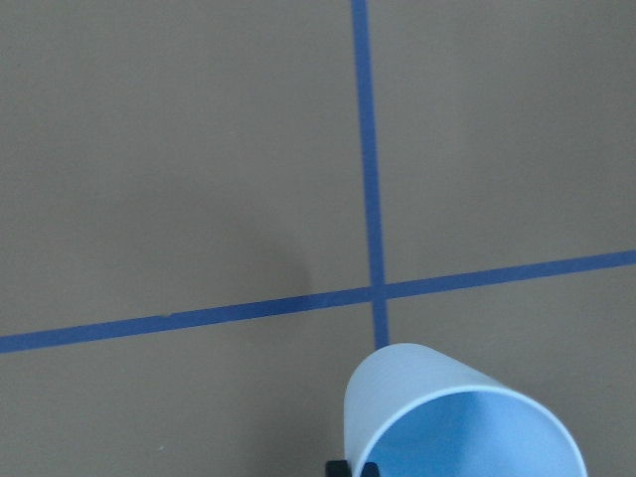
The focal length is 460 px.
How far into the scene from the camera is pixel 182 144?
0.902 feet

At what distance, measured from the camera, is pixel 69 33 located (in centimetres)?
26.0

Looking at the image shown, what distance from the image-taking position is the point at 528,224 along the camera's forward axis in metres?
0.312

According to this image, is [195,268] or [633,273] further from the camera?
[633,273]

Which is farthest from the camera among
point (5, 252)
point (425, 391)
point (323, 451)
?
point (323, 451)

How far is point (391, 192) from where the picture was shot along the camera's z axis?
297mm

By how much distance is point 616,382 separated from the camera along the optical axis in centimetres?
33.3

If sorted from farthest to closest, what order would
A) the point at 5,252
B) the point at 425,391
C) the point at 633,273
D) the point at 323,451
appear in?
the point at 633,273
the point at 323,451
the point at 5,252
the point at 425,391

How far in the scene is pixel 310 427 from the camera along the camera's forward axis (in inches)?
11.90

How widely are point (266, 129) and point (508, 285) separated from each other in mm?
191

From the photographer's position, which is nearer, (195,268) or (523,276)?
(195,268)

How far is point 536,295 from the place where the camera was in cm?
31.8

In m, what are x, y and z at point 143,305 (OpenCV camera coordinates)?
(-0.106, 0.039, 0.280)

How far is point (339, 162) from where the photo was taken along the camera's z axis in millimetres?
290

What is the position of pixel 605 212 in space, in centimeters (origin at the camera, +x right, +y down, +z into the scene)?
(20.0, -2.0, 32.0)

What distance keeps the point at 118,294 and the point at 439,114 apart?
22.9 centimetres

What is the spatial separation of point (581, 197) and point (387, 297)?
0.500 feet

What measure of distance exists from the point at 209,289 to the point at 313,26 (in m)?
0.173

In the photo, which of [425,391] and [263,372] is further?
[263,372]

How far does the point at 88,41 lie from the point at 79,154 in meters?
0.065

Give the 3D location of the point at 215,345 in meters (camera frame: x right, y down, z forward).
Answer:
(-0.064, 0.065, 0.288)

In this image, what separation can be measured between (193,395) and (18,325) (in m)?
0.110

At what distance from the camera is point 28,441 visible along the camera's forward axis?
0.277 m
